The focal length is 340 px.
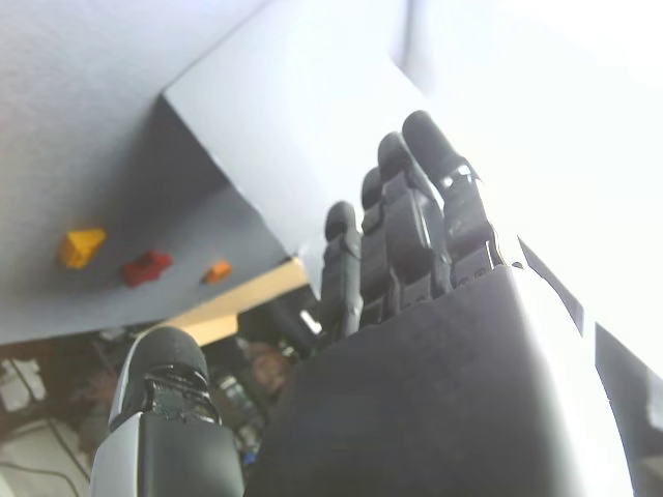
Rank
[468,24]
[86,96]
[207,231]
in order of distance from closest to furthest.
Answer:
[86,96]
[468,24]
[207,231]

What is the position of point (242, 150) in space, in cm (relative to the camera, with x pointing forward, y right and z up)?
(24.1, -7.9, 8.1)

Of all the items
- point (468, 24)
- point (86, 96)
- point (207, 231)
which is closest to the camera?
point (86, 96)

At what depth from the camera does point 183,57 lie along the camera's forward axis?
0.801 ft

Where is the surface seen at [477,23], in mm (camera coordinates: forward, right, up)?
(336, 122, 240)

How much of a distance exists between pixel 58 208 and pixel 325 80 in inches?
9.64

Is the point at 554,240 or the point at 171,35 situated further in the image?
the point at 554,240

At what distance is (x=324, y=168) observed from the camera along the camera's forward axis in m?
0.234

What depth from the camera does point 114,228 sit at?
0.349m

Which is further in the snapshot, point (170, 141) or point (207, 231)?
point (207, 231)

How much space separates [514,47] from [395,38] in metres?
0.136

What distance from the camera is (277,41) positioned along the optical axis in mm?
248

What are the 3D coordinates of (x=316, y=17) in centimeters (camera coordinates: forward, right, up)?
(24.8, -2.8, 18.1)

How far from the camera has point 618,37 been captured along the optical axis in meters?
0.266

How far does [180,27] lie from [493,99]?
0.334 meters

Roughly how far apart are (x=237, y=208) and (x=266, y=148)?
0.878 feet

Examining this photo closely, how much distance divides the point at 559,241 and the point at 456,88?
0.270 metres

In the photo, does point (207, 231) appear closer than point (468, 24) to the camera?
No

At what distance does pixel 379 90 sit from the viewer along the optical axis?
23.7 centimetres

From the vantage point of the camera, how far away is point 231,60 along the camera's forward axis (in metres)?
0.249

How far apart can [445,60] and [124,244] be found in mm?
427

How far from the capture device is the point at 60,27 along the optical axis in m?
0.180

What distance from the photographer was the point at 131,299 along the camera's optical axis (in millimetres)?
502
